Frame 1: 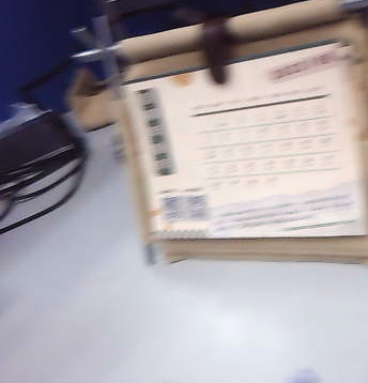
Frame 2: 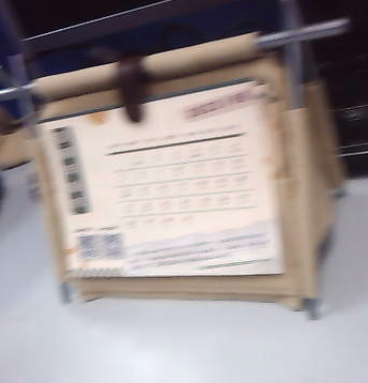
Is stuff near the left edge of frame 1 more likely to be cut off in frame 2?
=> yes
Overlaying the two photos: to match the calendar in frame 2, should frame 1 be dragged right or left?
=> left
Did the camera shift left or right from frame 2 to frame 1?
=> left
